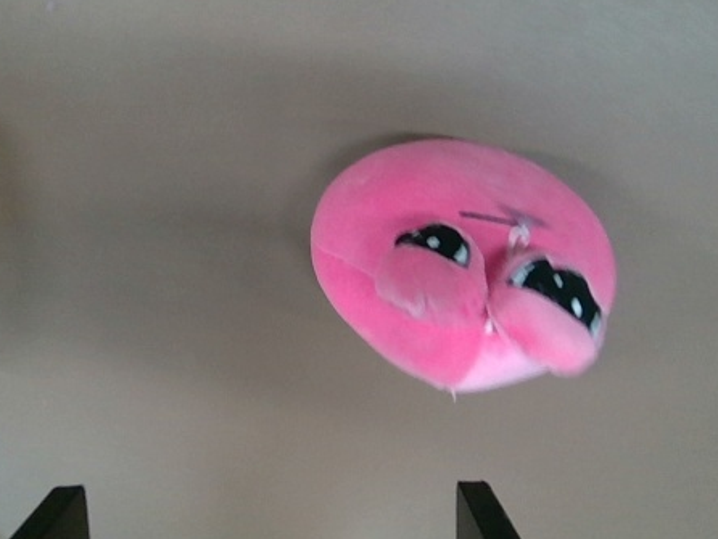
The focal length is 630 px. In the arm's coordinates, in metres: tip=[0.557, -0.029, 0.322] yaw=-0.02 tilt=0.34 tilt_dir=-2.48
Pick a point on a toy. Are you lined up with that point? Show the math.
Toy: at (459, 258)
Spot straight below the gripper: (370, 290)
Error right in the picture ≈ 0.041 m
Error up in the picture ≈ 0.020 m
Picture right, in the arm's axes = (cos(yaw), sin(yaw)) = (cos(-0.02), sin(-0.02)) = (1.000, -0.020)
Picture up, in the arm's axes = (-sin(yaw), cos(yaw)) = (0.020, 1.000)
Move = error right · picture right + error up · picture up = 0.041 · (1.000, -0.020) + 0.020 · (0.020, 1.000) = (0.041, 0.019) m
Goal = tip + move = (0.557, -0.029) + (0.041, 0.019) = (0.598, -0.010) m
Length of the move = √(0.041² + 0.019²) = 0.045 m
Lined up (within 0.02 m)? 0.045 ≥ 0.02, so no
